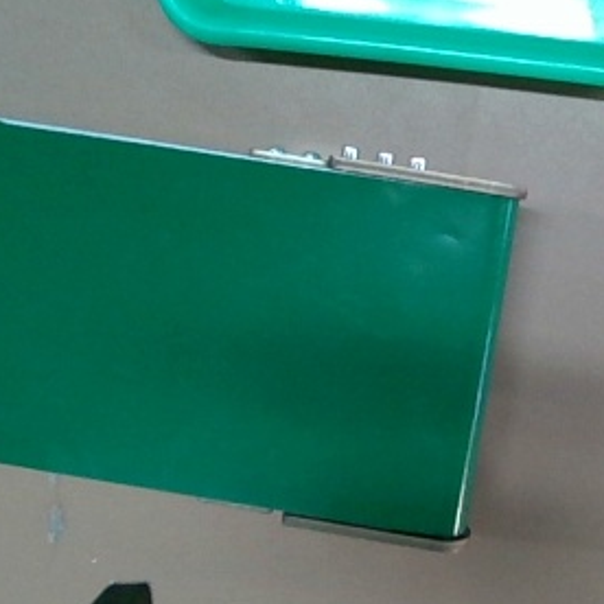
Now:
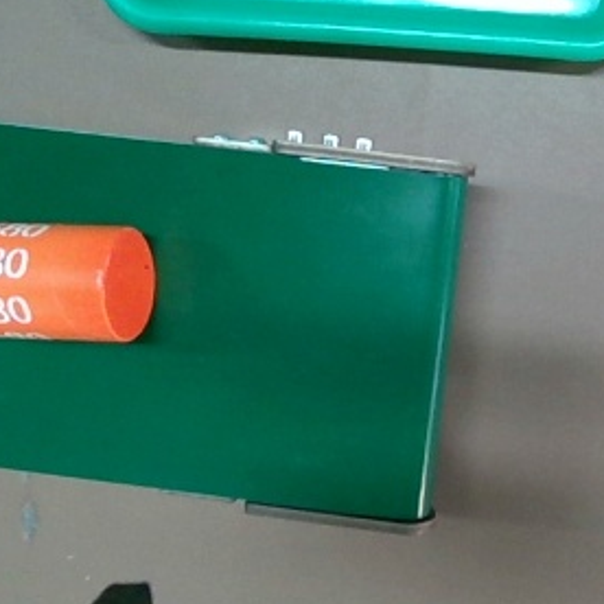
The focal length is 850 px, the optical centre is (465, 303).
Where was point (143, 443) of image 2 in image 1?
[184, 450]
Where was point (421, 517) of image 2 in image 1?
[457, 534]
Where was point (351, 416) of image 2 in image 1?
[393, 432]
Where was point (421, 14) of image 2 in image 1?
[474, 36]
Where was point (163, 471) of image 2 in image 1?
[202, 479]
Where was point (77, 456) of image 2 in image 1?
[117, 461]
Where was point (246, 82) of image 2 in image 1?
[296, 95]
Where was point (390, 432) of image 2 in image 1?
[432, 449]
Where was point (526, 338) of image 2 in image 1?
[562, 360]
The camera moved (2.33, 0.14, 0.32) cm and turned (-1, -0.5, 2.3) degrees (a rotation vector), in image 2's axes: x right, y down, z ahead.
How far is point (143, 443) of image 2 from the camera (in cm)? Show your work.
Match in image 1: (184, 450)
Lens distortion: small
Corrected for the turn = (184, 450) rotated by (1, 0.5, -2.3) degrees = (199, 445)
Disparity in x = 199 - 143 = 56 px
Pixels from centre = 199 - 465 = -266 px
Depth = (focal length · move right - pixels from centre · move ahead) / disparity = (850 · 2.33 - (-266) · 0.32) / 56 = (1980.5 - (-85.12)) / 56 = 2065.62 / 56 = 36.9 cm
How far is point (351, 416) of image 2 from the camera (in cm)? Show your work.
Match in image 1: (393, 432)
Lens distortion: small
Corrected for the turn = (393, 432) rotated by (1, 0.5, -2.3) degrees = (406, 419)
Disparity in x = 406 - 351 = 55 px
Pixels from centre = 406 - 465 = -59 px
Depth = (focal length · move right - pixels from centre · move ahead) / disparity = (850 · 2.33 - (-59) · 0.32) / 55 = (1980.5 - (-18.88)) / 55 = 1999.38 / 55 = 36.4 cm
